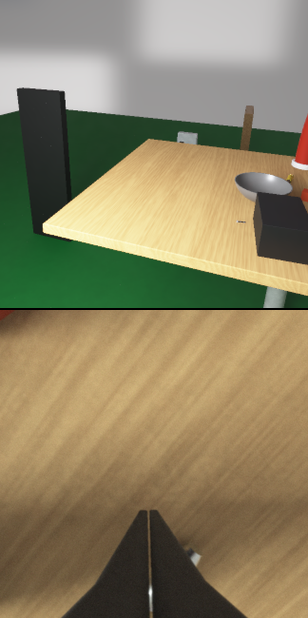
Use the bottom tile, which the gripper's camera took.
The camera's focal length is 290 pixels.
farther from viewpoint the surface at (56,319) vs the surface at (277,604)	the surface at (277,604)
camera depth of the surface at (73,341)	10 centimeters
farther from lens, the surface at (49,440) or the surface at (283,568)	the surface at (283,568)
the surface at (130,310) ↔ the surface at (73,341) distance	2 centimeters
depth at the surface at (130,310)	10 centimeters
